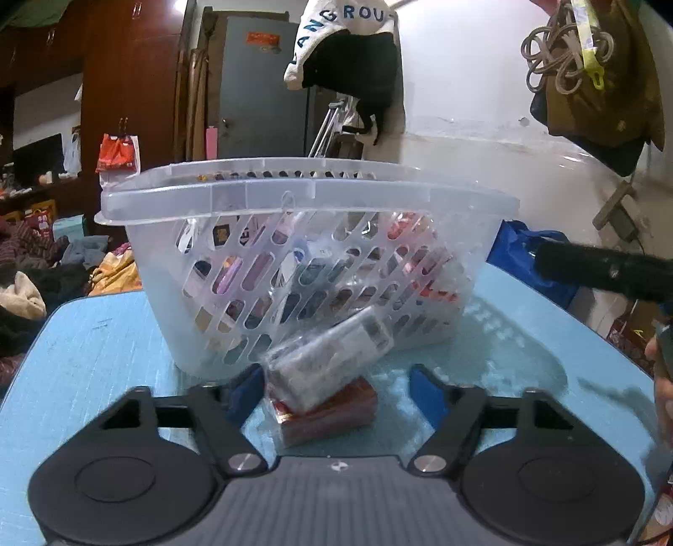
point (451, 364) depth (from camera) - 232 mm
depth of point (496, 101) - 715 mm
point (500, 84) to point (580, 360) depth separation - 439 mm
